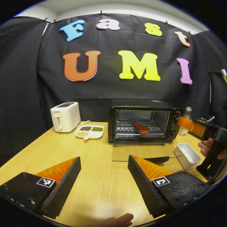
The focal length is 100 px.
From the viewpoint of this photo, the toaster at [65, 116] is 47.6 centimetres away.
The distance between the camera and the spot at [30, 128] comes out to 56.7 centimetres.
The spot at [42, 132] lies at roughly 68.4 centimetres from the camera.
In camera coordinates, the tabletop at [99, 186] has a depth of 20.9 centimetres.
